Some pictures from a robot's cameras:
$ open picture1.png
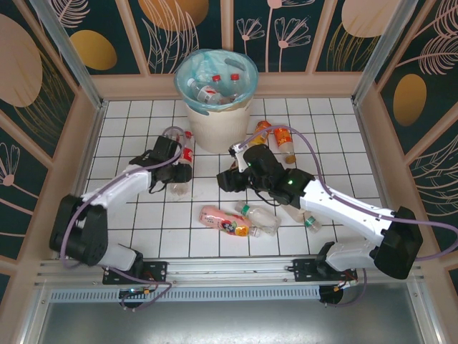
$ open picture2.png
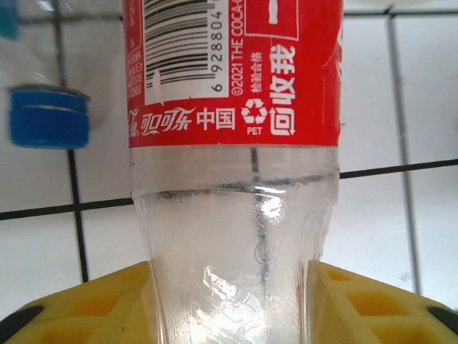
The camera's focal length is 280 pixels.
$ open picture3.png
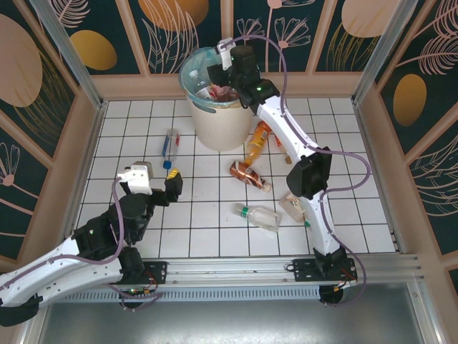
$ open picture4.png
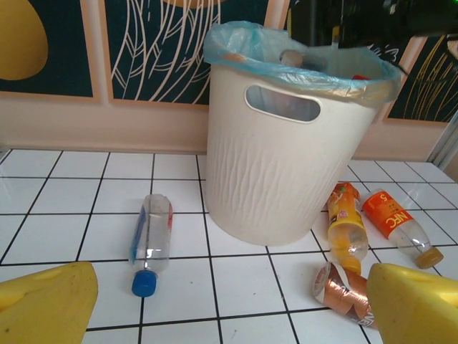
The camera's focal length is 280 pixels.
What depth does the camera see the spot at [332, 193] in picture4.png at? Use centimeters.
56.1 cm

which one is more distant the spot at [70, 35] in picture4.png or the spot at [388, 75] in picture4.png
The spot at [70, 35] in picture4.png

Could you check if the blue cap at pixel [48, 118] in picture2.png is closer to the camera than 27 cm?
Yes

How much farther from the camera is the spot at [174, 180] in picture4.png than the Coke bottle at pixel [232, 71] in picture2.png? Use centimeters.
54.2 cm

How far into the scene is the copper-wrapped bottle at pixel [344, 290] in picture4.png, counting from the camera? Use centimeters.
37.4 cm

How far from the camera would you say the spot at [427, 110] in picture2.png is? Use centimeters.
18.5 cm

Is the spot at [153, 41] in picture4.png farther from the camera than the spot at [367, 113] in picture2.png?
Yes

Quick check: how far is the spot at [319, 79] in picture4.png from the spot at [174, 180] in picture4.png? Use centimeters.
38.7 cm

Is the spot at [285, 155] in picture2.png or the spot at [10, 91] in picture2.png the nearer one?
The spot at [285, 155] in picture2.png

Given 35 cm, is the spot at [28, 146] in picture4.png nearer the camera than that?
No

